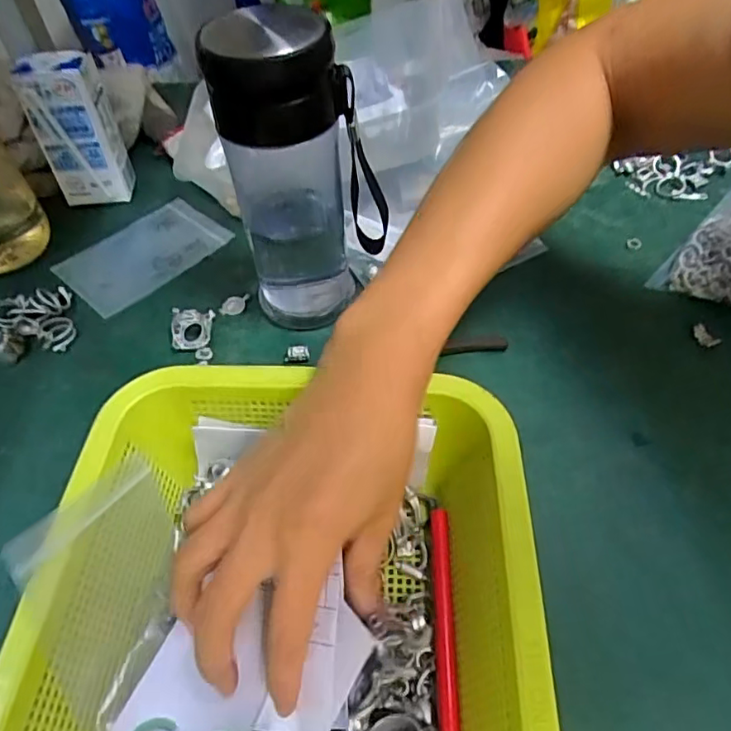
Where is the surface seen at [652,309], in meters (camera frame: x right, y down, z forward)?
(0.202, -0.039, 0.407)

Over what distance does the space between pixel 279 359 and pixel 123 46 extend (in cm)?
158.2

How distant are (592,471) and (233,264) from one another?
0.975 ft

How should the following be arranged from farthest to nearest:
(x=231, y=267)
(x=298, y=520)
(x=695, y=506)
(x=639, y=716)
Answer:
(x=231, y=267), (x=695, y=506), (x=639, y=716), (x=298, y=520)

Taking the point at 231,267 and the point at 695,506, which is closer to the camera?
the point at 695,506

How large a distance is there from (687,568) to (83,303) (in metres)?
0.42

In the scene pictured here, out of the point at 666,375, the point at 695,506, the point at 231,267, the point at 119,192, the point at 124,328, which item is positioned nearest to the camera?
the point at 695,506

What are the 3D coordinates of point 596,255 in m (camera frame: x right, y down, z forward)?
(0.177, -0.085, 0.443)

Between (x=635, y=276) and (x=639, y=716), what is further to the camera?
(x=635, y=276)

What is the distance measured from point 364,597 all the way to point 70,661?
11.8 cm

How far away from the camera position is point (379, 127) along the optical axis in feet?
1.35

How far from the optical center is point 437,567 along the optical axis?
0.953 ft

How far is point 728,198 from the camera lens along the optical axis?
1.510 feet

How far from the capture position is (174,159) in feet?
1.78

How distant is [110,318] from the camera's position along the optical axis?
16.28 inches

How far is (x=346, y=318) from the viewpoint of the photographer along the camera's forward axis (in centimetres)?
25.9

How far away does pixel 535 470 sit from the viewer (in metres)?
0.32

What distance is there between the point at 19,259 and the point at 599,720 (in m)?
0.50

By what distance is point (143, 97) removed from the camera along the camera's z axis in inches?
22.01

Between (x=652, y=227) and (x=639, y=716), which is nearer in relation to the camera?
(x=639, y=716)

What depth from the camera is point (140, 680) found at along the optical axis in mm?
244

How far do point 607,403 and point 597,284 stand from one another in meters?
0.11

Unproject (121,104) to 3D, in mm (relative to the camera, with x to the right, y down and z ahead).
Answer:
(-222, -237, 526)
